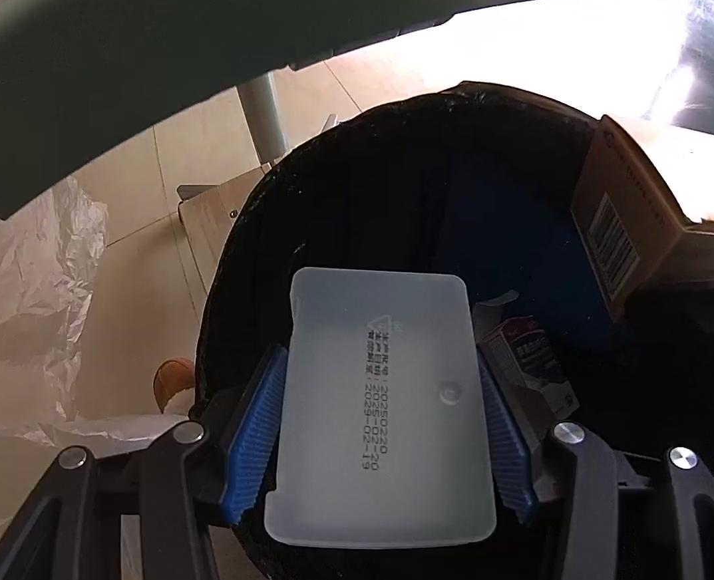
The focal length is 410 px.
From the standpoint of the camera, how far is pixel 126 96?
2.35 inches

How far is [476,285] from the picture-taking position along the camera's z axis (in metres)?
0.26

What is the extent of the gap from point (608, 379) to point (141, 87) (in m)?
0.28

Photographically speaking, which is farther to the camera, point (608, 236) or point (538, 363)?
point (538, 363)

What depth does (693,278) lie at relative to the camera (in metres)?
0.09

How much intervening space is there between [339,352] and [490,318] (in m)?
0.19

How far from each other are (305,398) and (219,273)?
63 millimetres

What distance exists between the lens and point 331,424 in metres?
0.10

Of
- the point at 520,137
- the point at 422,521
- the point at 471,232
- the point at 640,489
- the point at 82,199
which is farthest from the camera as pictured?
the point at 82,199

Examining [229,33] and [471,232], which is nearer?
[229,33]

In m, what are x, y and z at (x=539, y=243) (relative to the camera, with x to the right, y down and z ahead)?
(0.111, -0.028, 0.232)

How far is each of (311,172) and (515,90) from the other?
10.8 centimetres

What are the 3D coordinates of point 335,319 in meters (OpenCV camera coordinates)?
(-0.006, 0.008, 0.112)

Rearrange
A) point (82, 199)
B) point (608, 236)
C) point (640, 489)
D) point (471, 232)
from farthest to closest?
1. point (82, 199)
2. point (471, 232)
3. point (608, 236)
4. point (640, 489)

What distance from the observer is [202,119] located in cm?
108.4

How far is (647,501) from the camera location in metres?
0.06

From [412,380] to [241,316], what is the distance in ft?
0.23

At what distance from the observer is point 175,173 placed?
3.287ft

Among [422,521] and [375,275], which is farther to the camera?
[375,275]

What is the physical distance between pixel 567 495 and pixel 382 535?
0.133 ft

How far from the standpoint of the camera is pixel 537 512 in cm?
6.3

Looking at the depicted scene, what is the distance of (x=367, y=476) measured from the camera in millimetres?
87

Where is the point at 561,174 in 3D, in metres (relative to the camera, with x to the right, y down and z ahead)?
(0.103, -0.057, 0.182)
